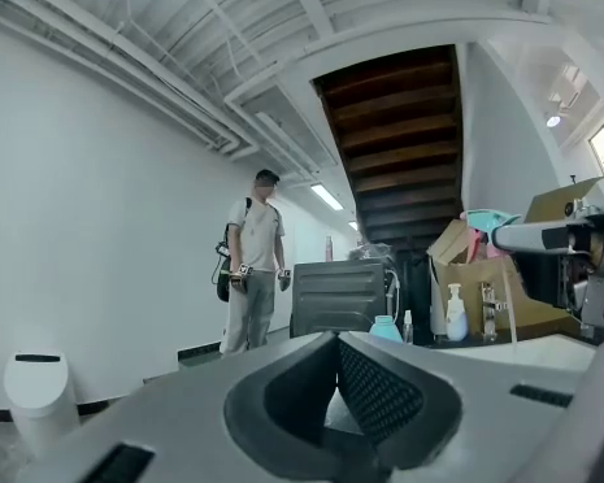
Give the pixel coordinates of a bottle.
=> (383, 327)
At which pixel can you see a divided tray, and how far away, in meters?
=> I'd need a view that shows the divided tray, and this one doesn't.
